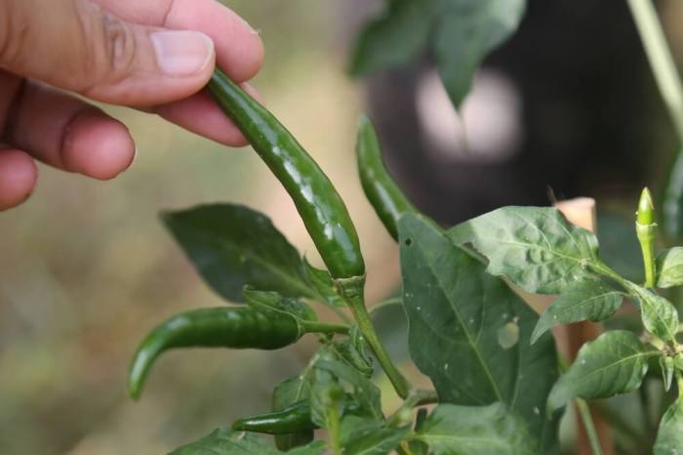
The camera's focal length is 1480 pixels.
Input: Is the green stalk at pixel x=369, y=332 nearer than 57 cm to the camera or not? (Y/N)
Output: Y
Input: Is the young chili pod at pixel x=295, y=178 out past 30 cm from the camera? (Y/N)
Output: Y
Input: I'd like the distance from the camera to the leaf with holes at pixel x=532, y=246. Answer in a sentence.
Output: From the lens, the leaf with holes at pixel x=532, y=246 is about 34.1 cm away.
